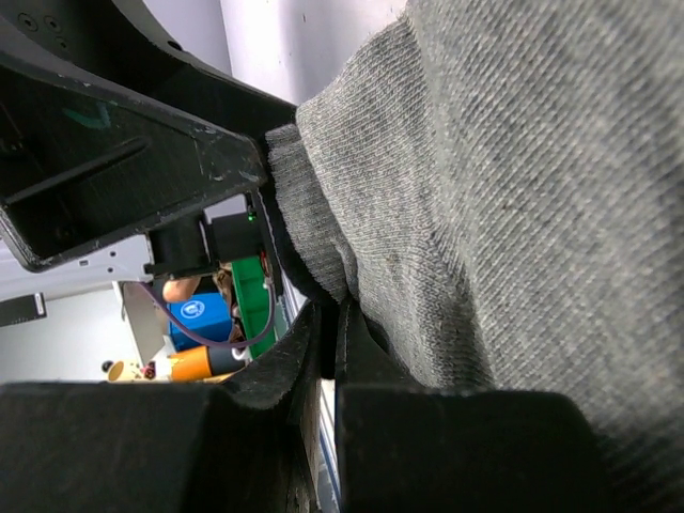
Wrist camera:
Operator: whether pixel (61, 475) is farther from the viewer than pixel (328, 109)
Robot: no
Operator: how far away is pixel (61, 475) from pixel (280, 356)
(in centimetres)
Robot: 6.2
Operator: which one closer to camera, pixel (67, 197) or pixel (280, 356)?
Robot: pixel (280, 356)
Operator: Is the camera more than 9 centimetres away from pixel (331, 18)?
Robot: yes
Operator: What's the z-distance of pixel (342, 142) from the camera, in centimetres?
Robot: 11.0
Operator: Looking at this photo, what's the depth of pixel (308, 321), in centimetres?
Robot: 11.6
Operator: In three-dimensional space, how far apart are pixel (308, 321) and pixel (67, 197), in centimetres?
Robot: 9.5
